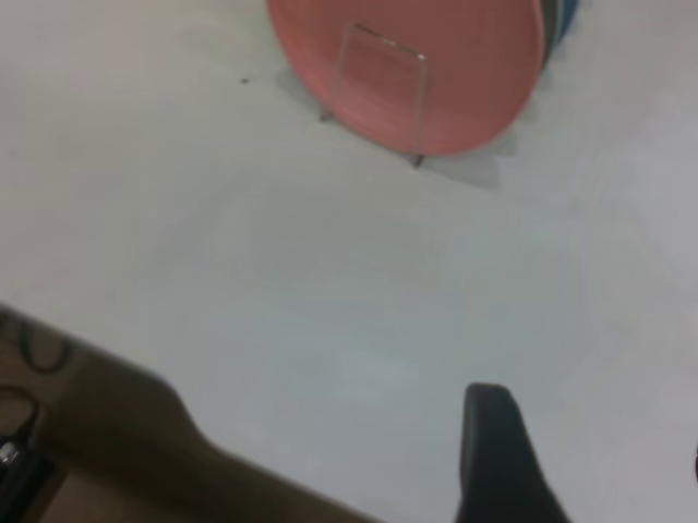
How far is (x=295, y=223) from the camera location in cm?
48.0

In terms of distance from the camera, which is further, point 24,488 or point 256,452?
point 24,488

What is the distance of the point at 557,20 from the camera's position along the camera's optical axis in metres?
0.410

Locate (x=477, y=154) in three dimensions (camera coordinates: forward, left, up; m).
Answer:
(0.519, -0.104, 0.088)

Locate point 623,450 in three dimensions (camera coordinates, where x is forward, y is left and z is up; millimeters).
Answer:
(418, -175, -115)

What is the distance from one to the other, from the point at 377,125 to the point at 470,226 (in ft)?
0.349

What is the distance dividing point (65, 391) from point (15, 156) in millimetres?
824

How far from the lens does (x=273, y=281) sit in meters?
0.457

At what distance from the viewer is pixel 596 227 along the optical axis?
49.4 centimetres

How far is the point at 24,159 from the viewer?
49.1 cm

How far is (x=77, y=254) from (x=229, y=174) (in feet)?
0.395

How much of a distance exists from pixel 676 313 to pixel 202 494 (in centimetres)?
89.4

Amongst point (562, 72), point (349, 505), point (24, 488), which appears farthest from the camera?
point (24, 488)

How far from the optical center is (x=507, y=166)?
51.5 centimetres

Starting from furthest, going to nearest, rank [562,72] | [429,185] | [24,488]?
[24,488]
[562,72]
[429,185]

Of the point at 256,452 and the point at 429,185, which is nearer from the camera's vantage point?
the point at 256,452

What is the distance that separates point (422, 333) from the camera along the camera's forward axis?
446 mm

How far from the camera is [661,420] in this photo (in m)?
0.429

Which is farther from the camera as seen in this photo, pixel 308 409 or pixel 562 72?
pixel 562 72

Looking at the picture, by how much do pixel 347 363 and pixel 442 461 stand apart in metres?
0.084

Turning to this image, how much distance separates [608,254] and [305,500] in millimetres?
274

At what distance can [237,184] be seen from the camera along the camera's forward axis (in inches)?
19.38

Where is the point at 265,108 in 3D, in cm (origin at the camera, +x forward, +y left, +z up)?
(52.7, 6.2, 12.6)
